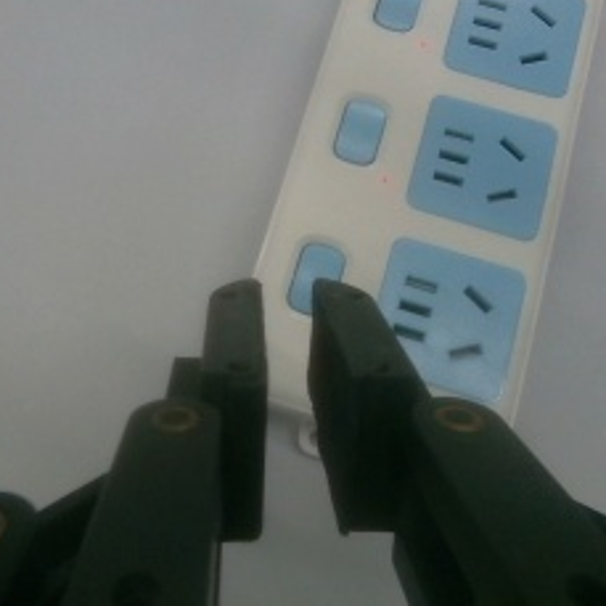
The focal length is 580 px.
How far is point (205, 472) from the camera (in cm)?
6.1
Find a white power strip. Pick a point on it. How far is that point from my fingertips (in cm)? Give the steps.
Where the fingertips would meet: pixel (280, 321), depth: about 11.2 cm
White power strip: pixel (416, 215), depth: about 14.9 cm
Forward = object depth - fingertip depth = 14.9 - 11.2 = 3.7 cm
Right of the fingertips: about 3.8 cm
Down from the fingertips: about -2.5 cm
Total distance = sqrt(forward^2 + right^2 + down^2) = sqrt(3.7^2 + 3.8^2 + (-2.5)^2) = 5.9 cm
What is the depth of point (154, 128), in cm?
18.7
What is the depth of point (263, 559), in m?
0.159
